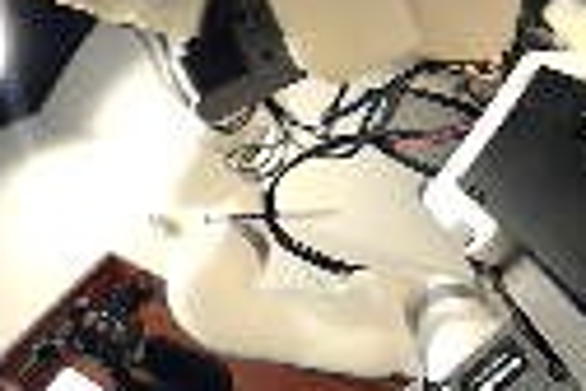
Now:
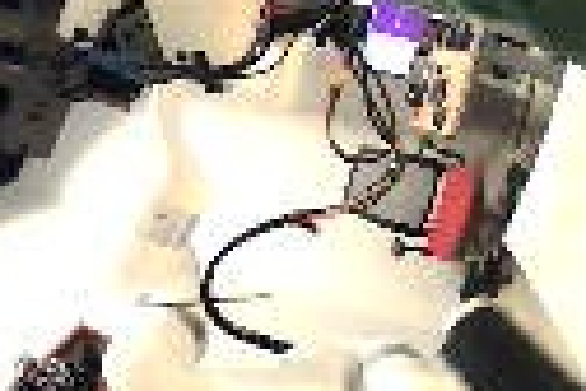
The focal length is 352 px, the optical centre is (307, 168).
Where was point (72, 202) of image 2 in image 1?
[106, 134]
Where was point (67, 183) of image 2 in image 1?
[100, 116]
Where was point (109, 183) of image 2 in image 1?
[142, 115]
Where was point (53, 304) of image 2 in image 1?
[87, 235]
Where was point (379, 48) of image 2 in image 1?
out of view
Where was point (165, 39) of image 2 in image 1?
moved
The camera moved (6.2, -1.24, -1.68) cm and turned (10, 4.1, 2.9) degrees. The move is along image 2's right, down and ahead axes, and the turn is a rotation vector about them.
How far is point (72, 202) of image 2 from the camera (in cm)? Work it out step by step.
Match in image 1: (106, 134)
Lens distortion: too large to triangulate
Depth ≈ 200.4 cm
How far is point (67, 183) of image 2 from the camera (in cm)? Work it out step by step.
Match in image 1: (100, 116)
Lens distortion: too large to triangulate
Depth ≈ 208.9 cm
